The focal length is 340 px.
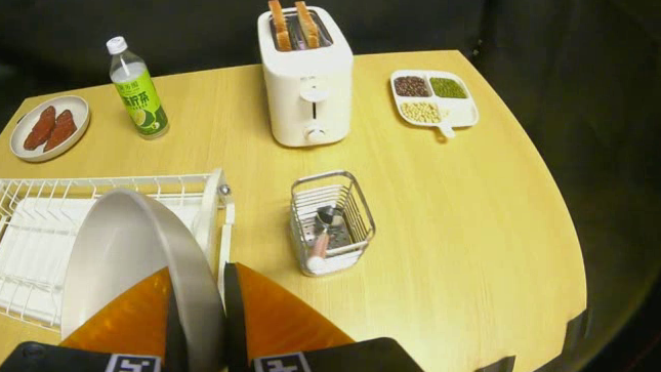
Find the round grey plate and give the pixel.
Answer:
(135, 253)

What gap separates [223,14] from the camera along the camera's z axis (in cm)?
58.4

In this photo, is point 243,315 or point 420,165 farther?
point 420,165

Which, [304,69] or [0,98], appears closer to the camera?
[304,69]

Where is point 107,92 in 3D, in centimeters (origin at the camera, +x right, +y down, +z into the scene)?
(-46.8, -22.4, 57.1)

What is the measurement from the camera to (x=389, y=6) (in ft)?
2.334

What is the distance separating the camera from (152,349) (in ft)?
0.251

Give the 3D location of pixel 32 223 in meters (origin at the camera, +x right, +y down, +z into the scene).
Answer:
(-0.439, 0.092, 0.363)

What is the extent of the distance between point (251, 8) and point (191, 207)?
491mm

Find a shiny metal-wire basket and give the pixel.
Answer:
[331, 221]

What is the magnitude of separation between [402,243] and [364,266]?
2.46 inches

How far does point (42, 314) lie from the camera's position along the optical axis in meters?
0.293

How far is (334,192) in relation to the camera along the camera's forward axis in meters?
0.403

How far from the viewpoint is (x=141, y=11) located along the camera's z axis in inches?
19.95

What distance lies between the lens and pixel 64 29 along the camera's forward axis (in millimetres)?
459

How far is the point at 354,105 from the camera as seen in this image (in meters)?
0.594

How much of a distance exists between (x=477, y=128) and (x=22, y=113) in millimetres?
979

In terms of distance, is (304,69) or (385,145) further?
(385,145)

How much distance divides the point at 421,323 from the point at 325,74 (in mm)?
372
